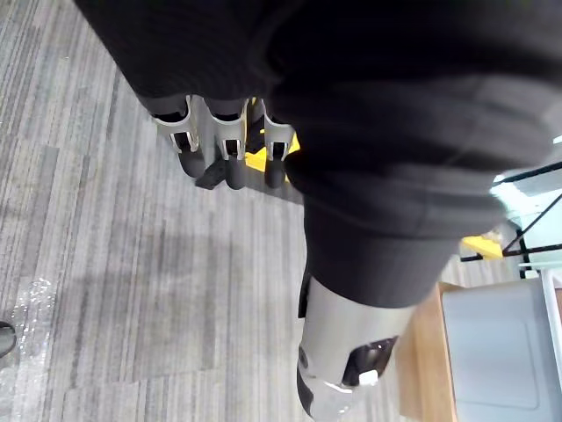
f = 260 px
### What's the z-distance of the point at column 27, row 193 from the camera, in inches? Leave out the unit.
19.6

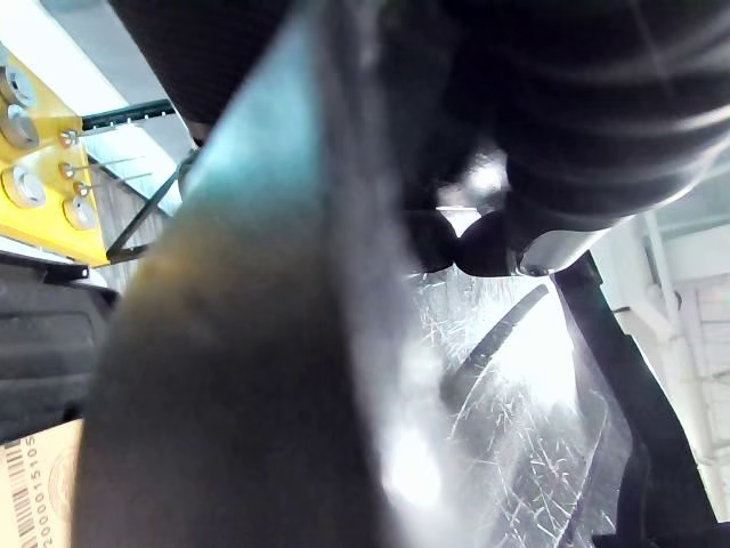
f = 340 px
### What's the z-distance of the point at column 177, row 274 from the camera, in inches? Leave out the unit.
2.6

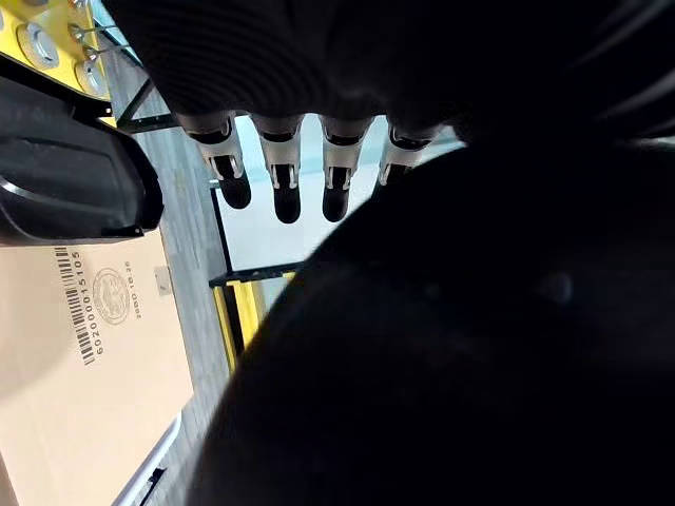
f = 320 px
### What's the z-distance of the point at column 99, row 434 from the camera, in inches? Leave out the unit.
12.9

